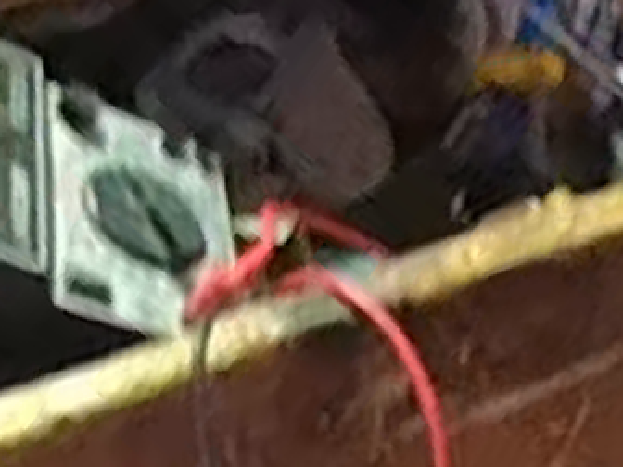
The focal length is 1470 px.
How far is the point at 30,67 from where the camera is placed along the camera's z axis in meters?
0.50

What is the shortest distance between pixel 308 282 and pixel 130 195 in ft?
0.26

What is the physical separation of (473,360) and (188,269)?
95 millimetres

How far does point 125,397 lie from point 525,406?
0.501 ft

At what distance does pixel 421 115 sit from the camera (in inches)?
28.04

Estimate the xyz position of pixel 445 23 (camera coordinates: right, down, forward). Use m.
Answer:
(0.064, -0.101, 0.722)

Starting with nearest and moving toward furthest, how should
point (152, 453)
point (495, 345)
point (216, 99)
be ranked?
point (152, 453) < point (495, 345) < point (216, 99)

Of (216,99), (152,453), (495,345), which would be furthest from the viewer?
(216,99)

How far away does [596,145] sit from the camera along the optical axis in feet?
2.14

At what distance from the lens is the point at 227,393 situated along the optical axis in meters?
0.42

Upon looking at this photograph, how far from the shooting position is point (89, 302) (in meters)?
0.44

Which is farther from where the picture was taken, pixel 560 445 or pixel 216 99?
pixel 216 99

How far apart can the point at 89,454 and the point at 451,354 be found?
11.9 centimetres

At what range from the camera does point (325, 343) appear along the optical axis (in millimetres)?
436

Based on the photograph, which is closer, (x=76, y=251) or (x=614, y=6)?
(x=76, y=251)

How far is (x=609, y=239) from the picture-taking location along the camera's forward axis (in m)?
0.47

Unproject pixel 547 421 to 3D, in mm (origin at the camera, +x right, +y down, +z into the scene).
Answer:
(80, 64, 505)

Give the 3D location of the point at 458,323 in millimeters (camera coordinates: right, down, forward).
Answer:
(45, 28, 454)

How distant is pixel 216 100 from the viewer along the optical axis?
67.8cm

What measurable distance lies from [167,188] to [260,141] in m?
0.17

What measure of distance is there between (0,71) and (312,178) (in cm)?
21.0

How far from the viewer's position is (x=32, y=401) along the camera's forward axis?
1.325 ft

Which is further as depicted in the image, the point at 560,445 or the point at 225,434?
the point at 560,445
